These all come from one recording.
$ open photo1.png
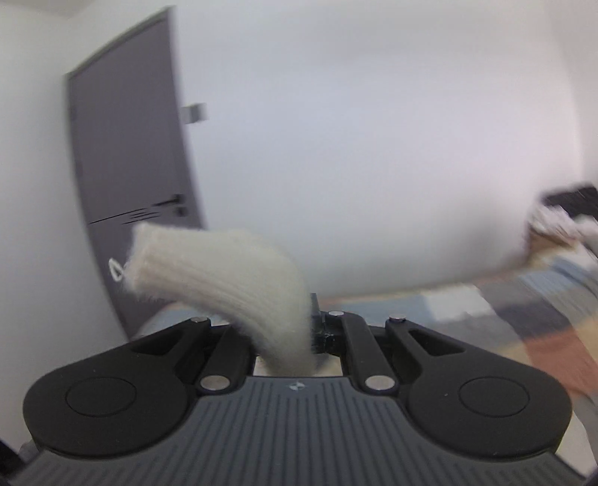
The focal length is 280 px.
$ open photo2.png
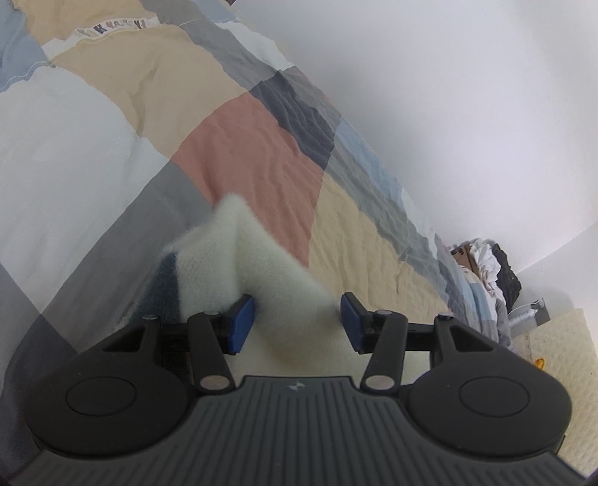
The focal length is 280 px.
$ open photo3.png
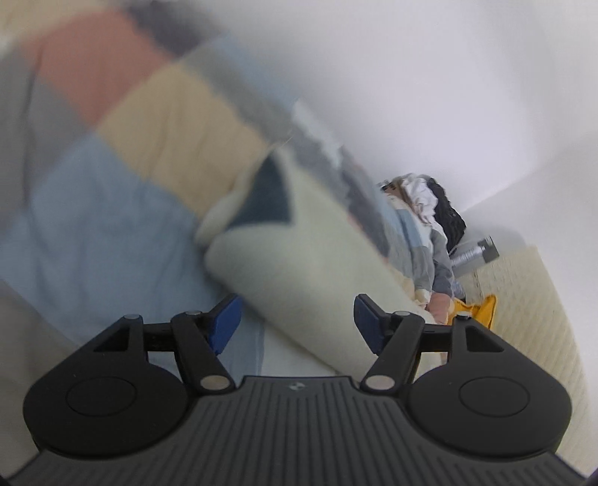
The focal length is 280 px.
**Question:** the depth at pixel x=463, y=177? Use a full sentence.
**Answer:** Looking through the camera, pixel x=463, y=177 is about 1.484 m away.

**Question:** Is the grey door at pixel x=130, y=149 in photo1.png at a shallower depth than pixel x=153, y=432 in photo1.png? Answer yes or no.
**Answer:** No.

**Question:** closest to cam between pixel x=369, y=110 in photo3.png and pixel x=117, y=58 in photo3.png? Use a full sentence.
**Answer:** Checking pixel x=369, y=110 in photo3.png against pixel x=117, y=58 in photo3.png, the one with less depth is pixel x=117, y=58 in photo3.png.

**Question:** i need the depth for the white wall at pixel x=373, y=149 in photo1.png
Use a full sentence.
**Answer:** Measured from the camera, the white wall at pixel x=373, y=149 in photo1.png is 1.181 m away.

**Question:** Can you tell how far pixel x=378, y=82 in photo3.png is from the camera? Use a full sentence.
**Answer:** Pixel x=378, y=82 in photo3.png lies at roughly 1.149 m from the camera.

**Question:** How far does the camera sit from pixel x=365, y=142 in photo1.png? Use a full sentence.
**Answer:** The estimated depth of pixel x=365, y=142 in photo1.png from the camera is 1.179 m.

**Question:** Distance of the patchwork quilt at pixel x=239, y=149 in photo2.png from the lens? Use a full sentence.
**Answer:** The z-distance from the camera to the patchwork quilt at pixel x=239, y=149 in photo2.png is 0.313 m.

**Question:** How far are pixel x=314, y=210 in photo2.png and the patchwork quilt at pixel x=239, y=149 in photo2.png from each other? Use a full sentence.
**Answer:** Measured in 3D, the distance from pixel x=314, y=210 in photo2.png to the patchwork quilt at pixel x=239, y=149 in photo2.png is 0.125 m.

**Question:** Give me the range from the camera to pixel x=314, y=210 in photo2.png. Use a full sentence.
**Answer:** The estimated depth of pixel x=314, y=210 in photo2.png from the camera is 0.373 m.

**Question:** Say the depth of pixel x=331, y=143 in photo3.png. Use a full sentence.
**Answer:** Pixel x=331, y=143 in photo3.png has a depth from the camera of 0.729 m.

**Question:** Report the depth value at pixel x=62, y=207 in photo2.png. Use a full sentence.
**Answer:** From where the picture was taken, pixel x=62, y=207 in photo2.png is about 0.134 m away.

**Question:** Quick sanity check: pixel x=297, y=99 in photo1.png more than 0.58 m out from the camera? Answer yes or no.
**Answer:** Yes.

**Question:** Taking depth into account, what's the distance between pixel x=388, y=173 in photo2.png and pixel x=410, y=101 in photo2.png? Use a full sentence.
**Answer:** The vector from pixel x=388, y=173 in photo2.png to pixel x=410, y=101 in photo2.png has a length of 0.573 m.

